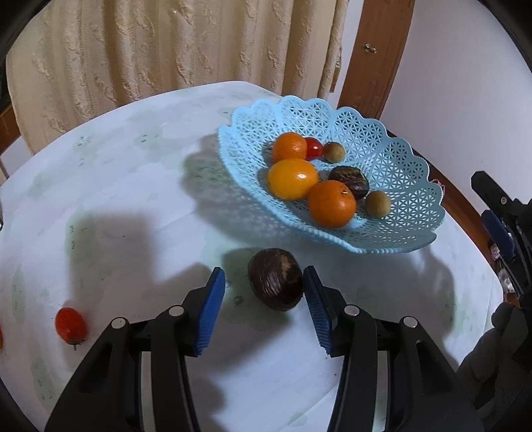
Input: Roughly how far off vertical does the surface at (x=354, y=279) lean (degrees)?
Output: 90
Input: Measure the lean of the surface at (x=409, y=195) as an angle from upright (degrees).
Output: 41
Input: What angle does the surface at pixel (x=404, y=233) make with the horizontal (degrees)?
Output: 49
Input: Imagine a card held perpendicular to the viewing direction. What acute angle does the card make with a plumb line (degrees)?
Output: 52
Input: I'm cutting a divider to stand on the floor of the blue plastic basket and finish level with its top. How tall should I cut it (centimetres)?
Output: 5
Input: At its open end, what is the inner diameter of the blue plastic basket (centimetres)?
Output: 20
